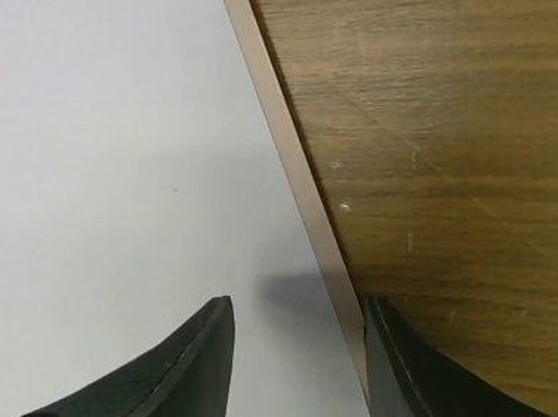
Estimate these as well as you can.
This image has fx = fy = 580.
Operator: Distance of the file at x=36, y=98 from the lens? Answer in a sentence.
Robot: The file at x=36, y=98 lies at roughly 179 mm from the camera.
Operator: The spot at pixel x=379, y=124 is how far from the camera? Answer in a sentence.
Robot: From the viewpoint of this photo, the spot at pixel x=379, y=124 is 137 mm away.
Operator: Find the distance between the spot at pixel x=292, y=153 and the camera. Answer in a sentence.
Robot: Measured from the camera, the spot at pixel x=292, y=153 is 148 mm away.
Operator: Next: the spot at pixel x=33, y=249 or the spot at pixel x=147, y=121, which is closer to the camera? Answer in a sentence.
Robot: When the spot at pixel x=33, y=249 and the spot at pixel x=147, y=121 are compared by distance to the camera, the closer is the spot at pixel x=147, y=121.
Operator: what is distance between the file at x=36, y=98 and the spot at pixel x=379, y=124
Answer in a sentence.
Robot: The segment joining the file at x=36, y=98 and the spot at pixel x=379, y=124 has a length of 105 mm.
